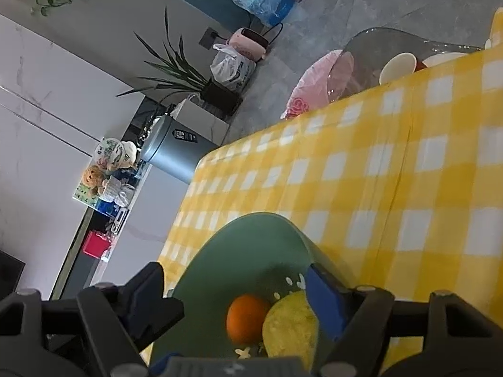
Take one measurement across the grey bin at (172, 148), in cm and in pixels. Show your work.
Physical span ≈ 23.5 cm
Edges: (164, 171), (190, 129)
Span in pixels = √((190 - 164)² + (171 - 129)²) = 49 px
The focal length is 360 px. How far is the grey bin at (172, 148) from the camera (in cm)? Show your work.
Depth = focal length · physical span / span in pixels = 360 · 23.5 / 49 = 172.7 cm
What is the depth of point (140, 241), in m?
1.768
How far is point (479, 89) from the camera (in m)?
0.217
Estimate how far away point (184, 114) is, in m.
1.889
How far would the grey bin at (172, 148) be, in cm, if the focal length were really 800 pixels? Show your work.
Depth = focal length · physical span / span in pixels = 800 · 23.5 / 49 = 383.7 cm
